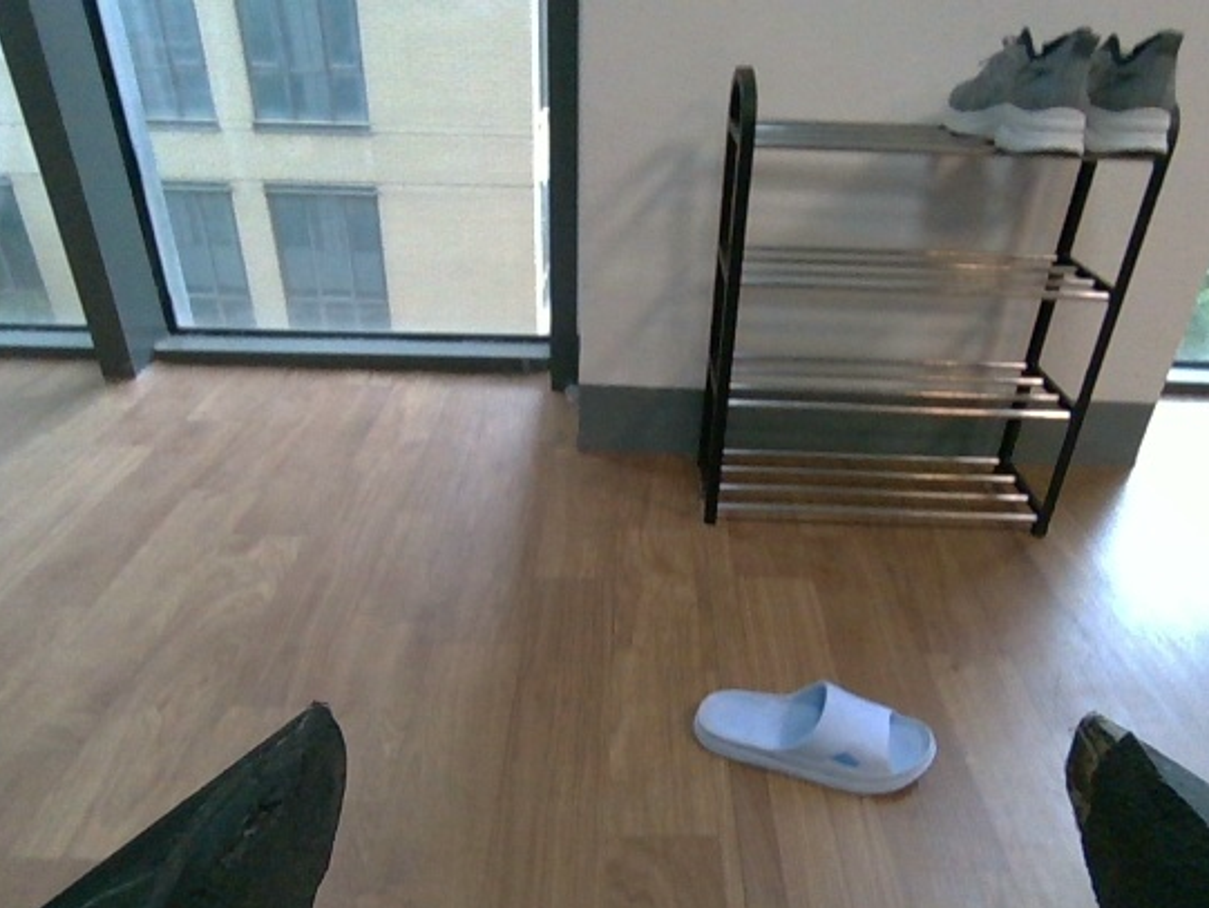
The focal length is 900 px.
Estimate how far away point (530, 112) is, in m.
1.659
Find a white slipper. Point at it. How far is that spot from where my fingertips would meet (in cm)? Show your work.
Where the fingertips would meet: at (696, 737), depth: about 10.2 cm
White slipper: at (825, 736), depth: about 82.6 cm
Forward = object depth - fingertip depth = 82.6 - 10.2 = 72.4 cm
Right of the fingertips: about 18.4 cm
Down from the fingertips: about 15.2 cm
Total distance = sqrt(forward^2 + right^2 + down^2) = sqrt(72.4^2 + 18.4^2 + 15.2^2) = 76.2 cm
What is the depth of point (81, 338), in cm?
184.7
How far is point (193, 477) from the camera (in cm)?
136.0
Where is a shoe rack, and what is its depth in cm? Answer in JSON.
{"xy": [765, 479], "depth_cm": 134.8}
